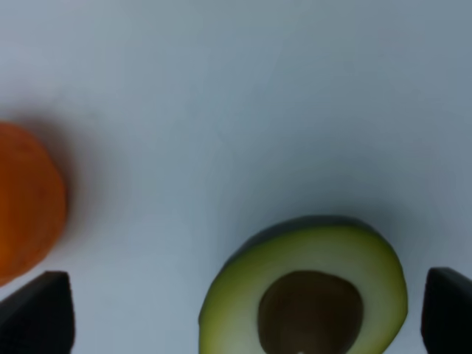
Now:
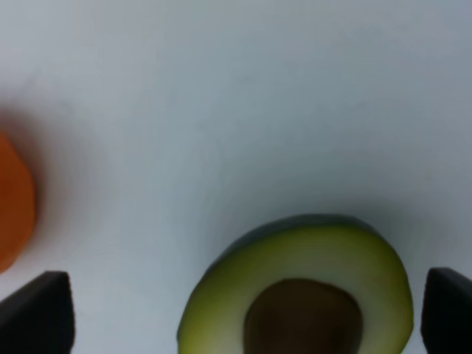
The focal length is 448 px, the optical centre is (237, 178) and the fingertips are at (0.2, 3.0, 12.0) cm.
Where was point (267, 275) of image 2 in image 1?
[280, 270]
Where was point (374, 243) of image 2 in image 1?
[374, 242]
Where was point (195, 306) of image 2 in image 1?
[215, 294]
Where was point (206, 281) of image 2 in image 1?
[224, 272]
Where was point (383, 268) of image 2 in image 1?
[382, 264]
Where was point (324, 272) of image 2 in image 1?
[330, 266]
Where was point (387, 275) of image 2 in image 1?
[385, 270]
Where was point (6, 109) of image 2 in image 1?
[39, 119]
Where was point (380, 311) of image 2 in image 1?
[378, 300]
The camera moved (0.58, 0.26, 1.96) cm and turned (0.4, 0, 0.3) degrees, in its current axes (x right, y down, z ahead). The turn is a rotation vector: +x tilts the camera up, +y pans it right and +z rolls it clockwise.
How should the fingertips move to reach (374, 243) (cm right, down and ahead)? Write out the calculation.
Match in image 1: (374, 242)
Lens distortion: small
Corrected for the turn = (374, 242) rotated by (-0.4, 0, -0.3) degrees = (374, 244)
Disparity in y = 244 - 243 = 1 px, too small to triangulate
Depth by eye ~ 14.0 cm
Right of the camera = (x - centre x) * depth / focal length = (374 - 237) * 14.0 / 448 = 4.3 cm
Down from the camera = (y - centre y) * depth / focal length = (243 - 178) * 14.0 / 448 = 2.0 cm
From the fingertips = (right, down, depth) - fingertips = (4.3, 2.0, 14.0) - (0.2, 3.0, 12.0) = (4.1, -1.0, 2.0) cm
Between the fingers? no
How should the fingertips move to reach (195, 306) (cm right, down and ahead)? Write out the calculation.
Match in image 1: (215, 294)
Lens distortion: small
Corrected for the turn = (215, 294) rotated by (-0.4, 0, -0.3) degrees = (216, 297)
Disparity in x = 216 - 195 = 21 px
Pixels from centre = 216 - 237 = -21 px
Depth = (focal length * move right - pixels from centre * move ahead) / disparity = (448 * 0.58 - (-21) * 1.96) / 21 = (259.84 - (-41.16)) / 21 = 301 / 21 = 14.3 cm
Right of the camera = (x - centre x) * depth / focal length = (195 - 237) * 14.3 / 448 = -1.3 cm
Down from the camera = (y - centre y) * depth / focal length = (306 - 178) * 14.3 / 448 = 4.1 cm
From the fingertips = (right, down, depth) - fingertips = (-1.3, 4.1, 14.3) - (0.2, 3.0, 12.0) = (-1.5, 1.1, 2.3) cm
Between the fingers? no
